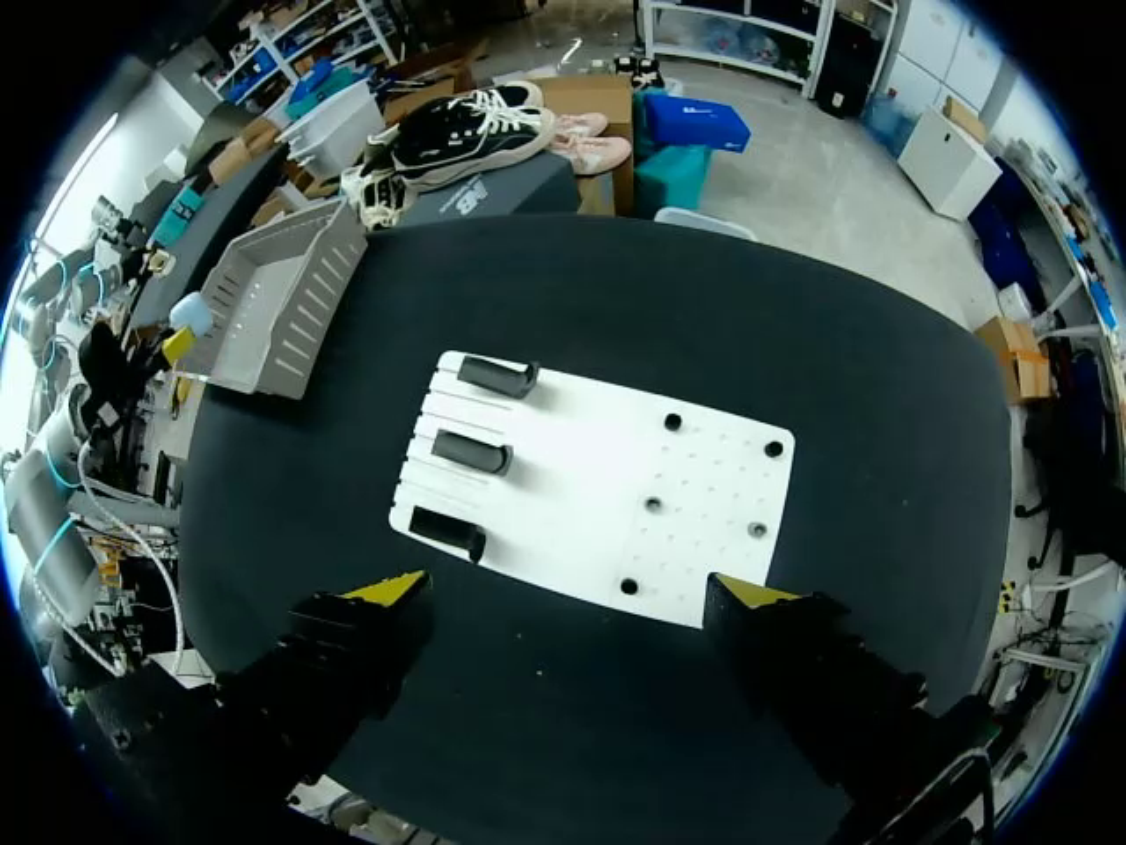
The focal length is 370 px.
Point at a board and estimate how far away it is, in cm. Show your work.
Pixel: (597, 488)
Edge pixels: (566, 595), (618, 385)
Size in pixels = √((618 - 566)² + (595 - 385)²) = 216 px
Physical size ≈ 16.0 cm
Depth = focal length × physical size / size in pixels = 370 × 16.0 / 216 = 27.4 cm
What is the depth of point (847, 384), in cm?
25.7
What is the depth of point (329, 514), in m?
0.30
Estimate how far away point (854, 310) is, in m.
0.27
